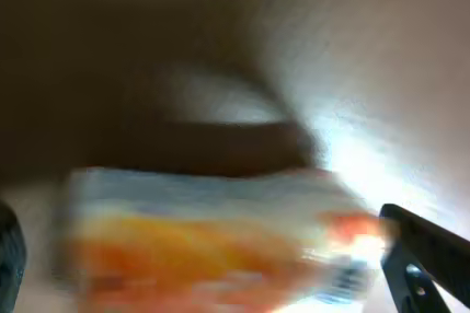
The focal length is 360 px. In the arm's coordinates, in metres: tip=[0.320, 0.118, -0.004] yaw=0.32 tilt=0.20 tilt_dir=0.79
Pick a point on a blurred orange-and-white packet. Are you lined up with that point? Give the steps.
Blurred orange-and-white packet: pixel (203, 238)
Spot straight below the gripper: (187, 244)
Offset right in the image ≈ 0.002 m
Offset up in the image ≈ 0.010 m
Image right, in the arm's axes = (cos(yaw), sin(yaw)) = (cos(0.32), sin(0.32)) = (0.949, 0.315)
Image up, in the arm's axes = (-sin(yaw), cos(yaw)) = (-0.315, 0.949)
Move = offset right × image right + offset up × image up = 0.002 × (0.949, 0.315) + 0.010 × (-0.315, 0.949) = (-0.001, 0.010) m
New position = tip + move = (0.320, 0.118) + (-0.001, 0.010) = (0.319, 0.128) m
Length of the move = √((-0.001)² + 0.010²) = 0.010 m
Lined up (within 0.02 m)? 0.010 < 0.02, so yes
